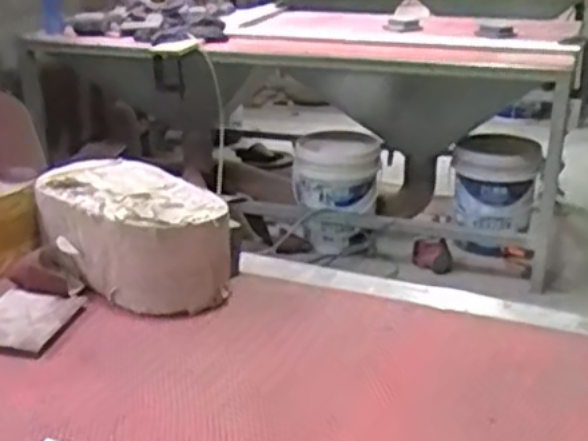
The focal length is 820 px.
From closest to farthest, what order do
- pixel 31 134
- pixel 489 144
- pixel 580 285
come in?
pixel 31 134 < pixel 580 285 < pixel 489 144

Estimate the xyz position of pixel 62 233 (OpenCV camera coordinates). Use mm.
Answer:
(-290, 16, 1017)

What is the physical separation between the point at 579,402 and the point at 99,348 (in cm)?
49.4

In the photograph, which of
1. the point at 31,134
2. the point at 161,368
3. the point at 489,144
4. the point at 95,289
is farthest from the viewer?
the point at 489,144

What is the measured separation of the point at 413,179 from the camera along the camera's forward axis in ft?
9.32

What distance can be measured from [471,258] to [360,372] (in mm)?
1811

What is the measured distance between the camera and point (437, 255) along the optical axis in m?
2.57

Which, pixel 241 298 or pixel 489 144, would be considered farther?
pixel 489 144

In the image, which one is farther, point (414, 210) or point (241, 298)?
point (414, 210)

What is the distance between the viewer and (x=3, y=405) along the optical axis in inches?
31.09

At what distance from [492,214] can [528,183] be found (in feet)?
0.53

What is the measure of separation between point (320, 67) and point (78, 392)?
1.97 meters

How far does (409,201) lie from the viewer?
286.0 centimetres

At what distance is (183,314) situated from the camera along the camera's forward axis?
0.96 meters

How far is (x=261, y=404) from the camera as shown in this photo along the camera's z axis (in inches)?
30.79

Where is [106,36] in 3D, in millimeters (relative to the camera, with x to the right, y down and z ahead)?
(-612, -599, 2660)

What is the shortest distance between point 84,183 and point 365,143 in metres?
1.73

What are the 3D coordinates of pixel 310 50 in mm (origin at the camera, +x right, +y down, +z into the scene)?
(52, -534, 2588)

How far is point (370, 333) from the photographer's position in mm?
911

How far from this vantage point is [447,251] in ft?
8.46

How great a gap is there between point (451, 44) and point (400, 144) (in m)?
0.39

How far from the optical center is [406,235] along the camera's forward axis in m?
2.73

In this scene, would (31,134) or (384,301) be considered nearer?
(384,301)
